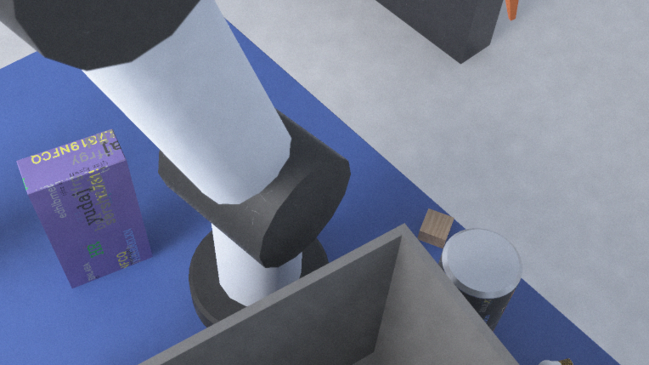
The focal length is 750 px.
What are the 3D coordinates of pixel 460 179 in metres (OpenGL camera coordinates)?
(0.358, 0.009, -1.964)

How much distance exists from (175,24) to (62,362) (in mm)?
492

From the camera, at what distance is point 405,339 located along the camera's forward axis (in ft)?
2.14

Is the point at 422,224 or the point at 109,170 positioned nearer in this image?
the point at 109,170

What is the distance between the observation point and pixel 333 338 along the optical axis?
0.65 m

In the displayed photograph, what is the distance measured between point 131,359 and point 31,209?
21.9 centimetres

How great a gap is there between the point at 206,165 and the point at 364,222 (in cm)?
36.5

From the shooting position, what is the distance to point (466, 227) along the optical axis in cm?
187.5

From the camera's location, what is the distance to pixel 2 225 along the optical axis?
81.1 centimetres

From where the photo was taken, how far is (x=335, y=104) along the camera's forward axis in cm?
210.0

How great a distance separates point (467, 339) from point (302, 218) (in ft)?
0.52

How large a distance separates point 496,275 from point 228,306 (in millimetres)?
256

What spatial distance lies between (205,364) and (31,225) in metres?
0.37

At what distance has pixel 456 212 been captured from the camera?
190.1 centimetres

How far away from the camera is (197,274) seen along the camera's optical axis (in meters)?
0.75

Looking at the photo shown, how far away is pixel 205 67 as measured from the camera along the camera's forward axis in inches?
16.07

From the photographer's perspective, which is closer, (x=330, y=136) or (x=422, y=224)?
(x=422, y=224)

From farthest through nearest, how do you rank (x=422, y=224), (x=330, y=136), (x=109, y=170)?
(x=330, y=136) → (x=422, y=224) → (x=109, y=170)

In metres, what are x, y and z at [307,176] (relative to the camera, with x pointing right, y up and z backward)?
(-0.013, 0.004, -0.558)

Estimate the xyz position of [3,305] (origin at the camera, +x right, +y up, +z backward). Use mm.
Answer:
(-325, -125, -755)

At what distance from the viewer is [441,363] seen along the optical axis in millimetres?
607

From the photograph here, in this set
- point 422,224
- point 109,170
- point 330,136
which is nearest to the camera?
point 109,170
